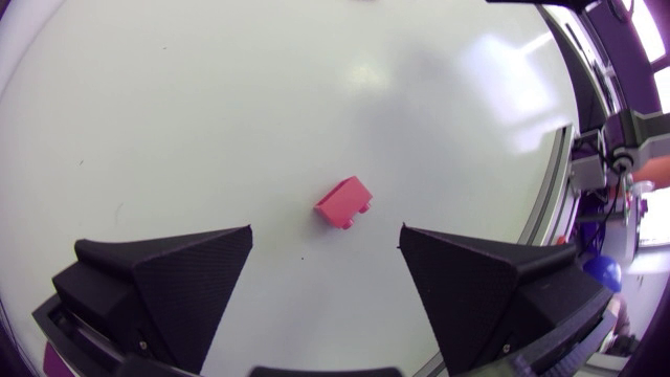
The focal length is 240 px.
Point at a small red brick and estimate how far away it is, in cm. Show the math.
Location: (344, 202)
Edges: (326, 221), (364, 185)
Apparent size = sqrt((364 - 326)^2 + (221 - 185)^2) = 52 px
Actual size: about 3.4 cm
Depth = focal length * actual size / apparent size = 240 * 3.4 / 52 = 15.7 cm
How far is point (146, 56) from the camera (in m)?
0.17
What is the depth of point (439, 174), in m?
0.20
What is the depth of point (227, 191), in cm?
16.8
